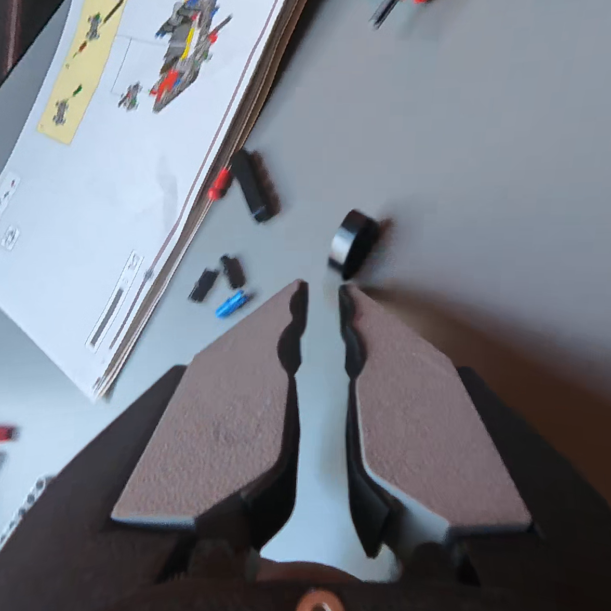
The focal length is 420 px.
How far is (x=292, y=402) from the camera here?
8.6cm

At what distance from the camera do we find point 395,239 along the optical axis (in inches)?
6.04

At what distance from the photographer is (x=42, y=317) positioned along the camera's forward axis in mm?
239

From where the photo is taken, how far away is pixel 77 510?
66mm

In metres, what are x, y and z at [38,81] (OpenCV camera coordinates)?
(-0.188, -0.158, 0.319)

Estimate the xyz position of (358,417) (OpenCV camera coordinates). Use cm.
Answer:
(1.1, 2.2, 8.0)

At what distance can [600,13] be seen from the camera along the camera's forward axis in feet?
0.460

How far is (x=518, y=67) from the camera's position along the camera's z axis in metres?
0.149

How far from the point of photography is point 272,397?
86 mm

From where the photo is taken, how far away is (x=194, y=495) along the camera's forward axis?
0.220ft

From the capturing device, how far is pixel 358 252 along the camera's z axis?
151mm

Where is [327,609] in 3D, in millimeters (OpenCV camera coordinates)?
(3, 38, 50)

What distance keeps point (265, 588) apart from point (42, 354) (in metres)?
0.227
